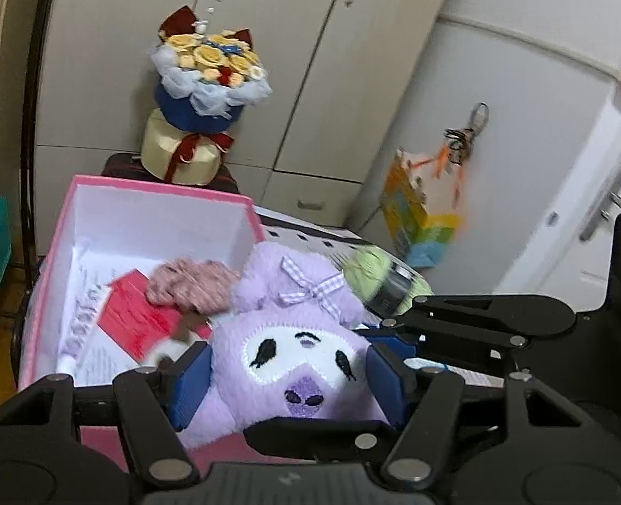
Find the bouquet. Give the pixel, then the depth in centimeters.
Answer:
[206, 61], 72.1 centimeters

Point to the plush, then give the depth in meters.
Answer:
[298,356], 0.149 meters

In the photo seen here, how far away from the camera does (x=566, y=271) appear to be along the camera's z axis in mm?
917

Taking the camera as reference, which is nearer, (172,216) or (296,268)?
(296,268)

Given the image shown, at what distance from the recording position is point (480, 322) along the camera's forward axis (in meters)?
0.185

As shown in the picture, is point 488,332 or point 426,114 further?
point 426,114

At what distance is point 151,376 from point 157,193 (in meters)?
0.363

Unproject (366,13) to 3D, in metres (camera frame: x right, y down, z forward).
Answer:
(0.168, -0.679, 1.011)

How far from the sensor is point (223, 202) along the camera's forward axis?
0.459 m

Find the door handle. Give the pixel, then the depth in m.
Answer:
[603, 209], 0.798 m

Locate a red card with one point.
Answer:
(141, 313)

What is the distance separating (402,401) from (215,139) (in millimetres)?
869

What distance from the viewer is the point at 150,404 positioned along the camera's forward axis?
80 mm

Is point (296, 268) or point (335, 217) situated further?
point (335, 217)

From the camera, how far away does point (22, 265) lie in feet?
3.537

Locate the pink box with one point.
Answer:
(55, 270)

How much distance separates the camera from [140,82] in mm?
911

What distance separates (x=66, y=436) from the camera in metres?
0.059

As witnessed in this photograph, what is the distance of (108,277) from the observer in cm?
43.1

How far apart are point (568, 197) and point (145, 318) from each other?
852 mm

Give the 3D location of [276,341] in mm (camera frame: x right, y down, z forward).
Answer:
(-13, 34, 153)

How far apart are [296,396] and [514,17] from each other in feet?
3.715
